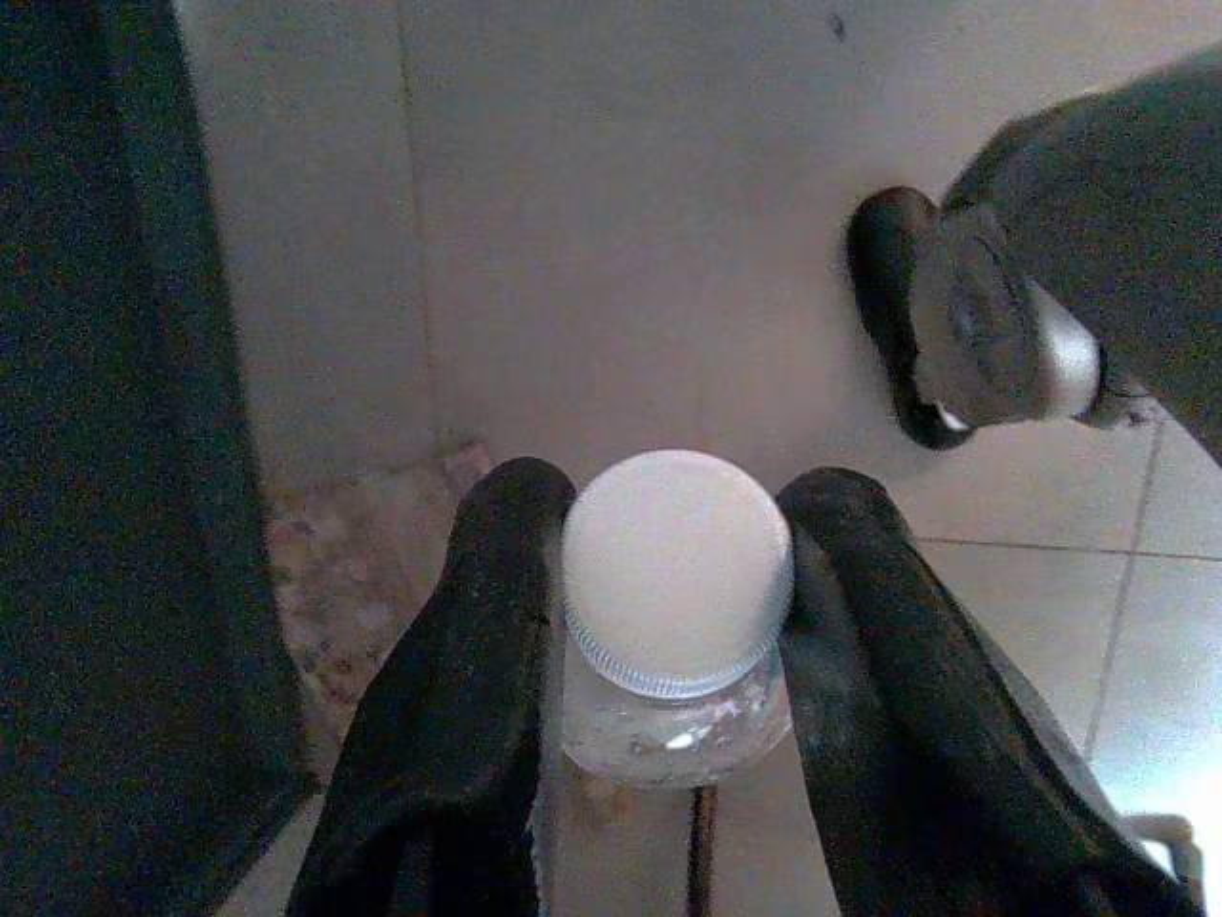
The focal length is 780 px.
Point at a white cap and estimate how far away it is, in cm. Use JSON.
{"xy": [676, 543], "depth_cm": 8.7}
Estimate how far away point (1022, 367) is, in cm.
26.9
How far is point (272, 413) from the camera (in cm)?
71.1
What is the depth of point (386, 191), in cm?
63.9
